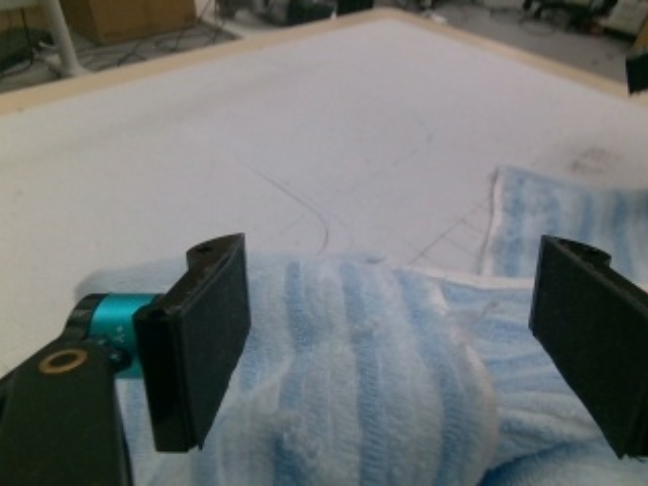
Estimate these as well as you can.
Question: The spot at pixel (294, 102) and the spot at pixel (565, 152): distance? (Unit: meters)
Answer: They're about 0.199 m apart.

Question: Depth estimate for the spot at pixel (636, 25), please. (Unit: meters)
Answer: Close to 2.543 m.

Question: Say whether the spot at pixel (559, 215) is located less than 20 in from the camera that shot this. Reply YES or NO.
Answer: YES

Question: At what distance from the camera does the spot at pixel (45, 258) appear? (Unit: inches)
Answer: Maybe 7.8 in.

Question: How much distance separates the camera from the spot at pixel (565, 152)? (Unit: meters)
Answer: It's 0.301 m away.

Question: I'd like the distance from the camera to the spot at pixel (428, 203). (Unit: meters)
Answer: Close to 0.245 m.

